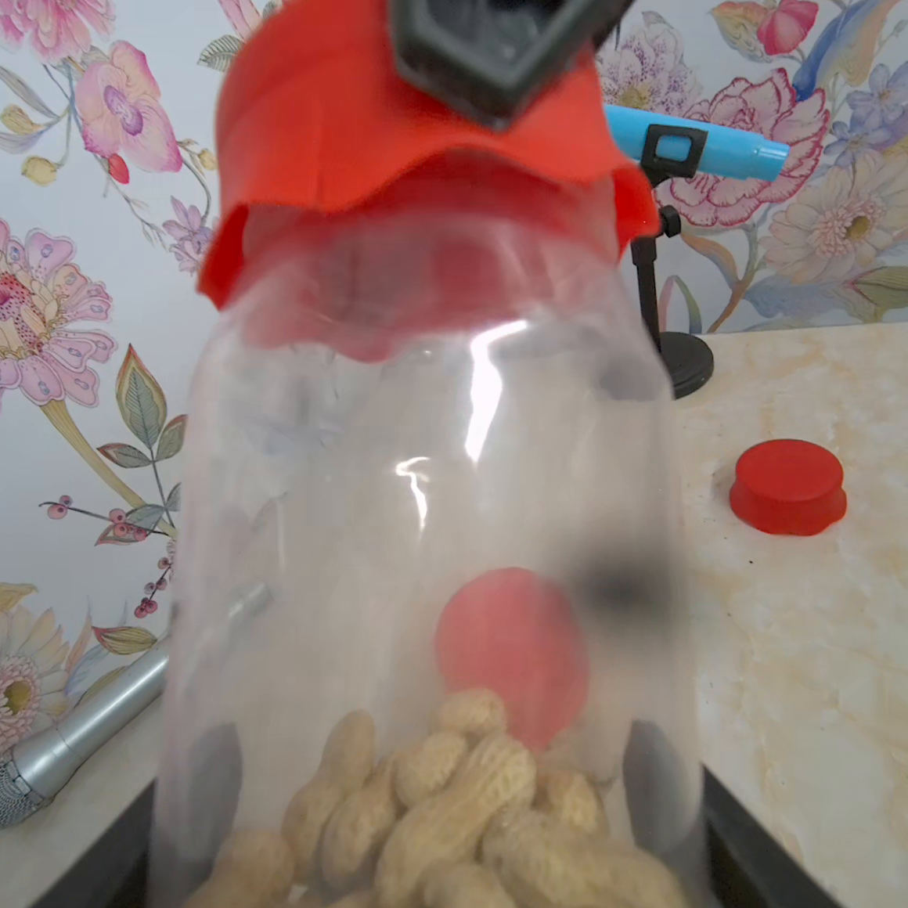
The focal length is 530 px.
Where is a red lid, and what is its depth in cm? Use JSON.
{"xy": [786, 491], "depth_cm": 36.7}
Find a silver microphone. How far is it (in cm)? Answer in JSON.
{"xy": [24, 780], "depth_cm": 37.9}
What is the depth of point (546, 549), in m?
0.067
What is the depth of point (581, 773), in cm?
4.8
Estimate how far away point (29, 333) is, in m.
0.409
